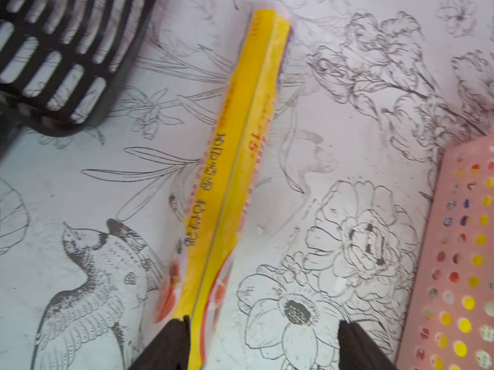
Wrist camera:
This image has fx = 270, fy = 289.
<question>How far would the fingers have to move in a straight line to touch the pink basket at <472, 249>, in centimeters?</question>
<answer>18.5 cm.</answer>
<question>What is the lateral distance, with direction, from the gripper tips to the black slotted scoop, in centimeters?</question>
<answer>16.3 cm to the left.</answer>
<question>How far must I translate sideways so my jaws align with the parallel yellow-labelled plastic wrap roll at <199, 267>, in centimeters?</question>
<answer>3.8 cm to the left.</answer>
<question>What distance along the pointing axis separates the jaws from the black slotted scoop, in centimeters?</question>
<answer>14.6 cm.</answer>
<question>Along the gripper's axis, how far is the parallel yellow-labelled plastic wrap roll at <199, 267> ahead of the jaws, in centimeters?</question>
<answer>5.5 cm.</answer>
